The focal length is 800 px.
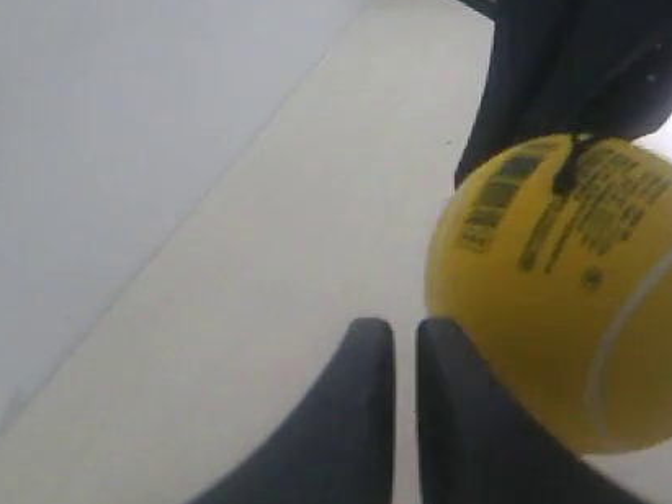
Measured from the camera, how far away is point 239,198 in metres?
0.574

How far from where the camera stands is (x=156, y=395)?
1.436ft

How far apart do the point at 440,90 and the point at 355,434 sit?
1.916 ft

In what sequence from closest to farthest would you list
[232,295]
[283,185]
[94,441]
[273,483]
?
[273,483] < [94,441] < [232,295] < [283,185]

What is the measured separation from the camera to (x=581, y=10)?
175 millimetres

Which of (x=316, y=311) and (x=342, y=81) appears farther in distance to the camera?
(x=342, y=81)

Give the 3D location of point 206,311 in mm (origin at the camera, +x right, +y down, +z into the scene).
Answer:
(-75, 34, 484)

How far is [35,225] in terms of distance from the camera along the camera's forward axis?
44.6cm

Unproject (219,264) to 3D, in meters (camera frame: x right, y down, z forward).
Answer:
(-0.073, 0.007, 0.518)

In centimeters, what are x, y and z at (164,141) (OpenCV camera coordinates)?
(-11.2, -7.3, 53.5)

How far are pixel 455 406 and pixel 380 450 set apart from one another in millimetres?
11

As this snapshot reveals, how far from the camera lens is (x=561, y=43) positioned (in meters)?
0.175

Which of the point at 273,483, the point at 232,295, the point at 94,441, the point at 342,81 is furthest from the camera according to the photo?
the point at 342,81

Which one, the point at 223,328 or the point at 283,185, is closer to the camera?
the point at 223,328

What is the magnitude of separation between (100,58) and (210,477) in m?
0.243

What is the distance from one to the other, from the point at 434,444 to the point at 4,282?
38.4cm

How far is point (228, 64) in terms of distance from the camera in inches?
23.26

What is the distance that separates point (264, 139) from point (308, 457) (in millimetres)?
571

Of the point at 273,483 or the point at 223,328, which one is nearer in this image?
the point at 273,483

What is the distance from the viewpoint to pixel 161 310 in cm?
49.6

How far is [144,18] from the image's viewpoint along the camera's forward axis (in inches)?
19.74

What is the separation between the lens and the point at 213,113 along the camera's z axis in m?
0.582
